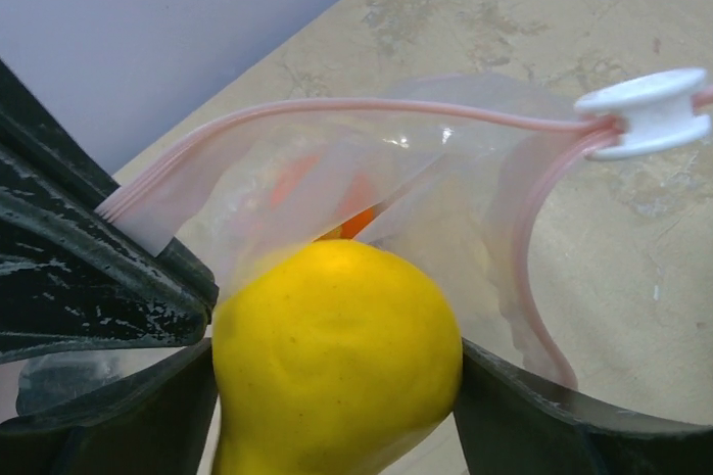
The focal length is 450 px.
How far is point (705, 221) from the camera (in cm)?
27.1
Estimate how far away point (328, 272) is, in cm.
10.3
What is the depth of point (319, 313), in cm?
10.0
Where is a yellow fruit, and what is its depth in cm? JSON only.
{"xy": [338, 357], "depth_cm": 9.7}
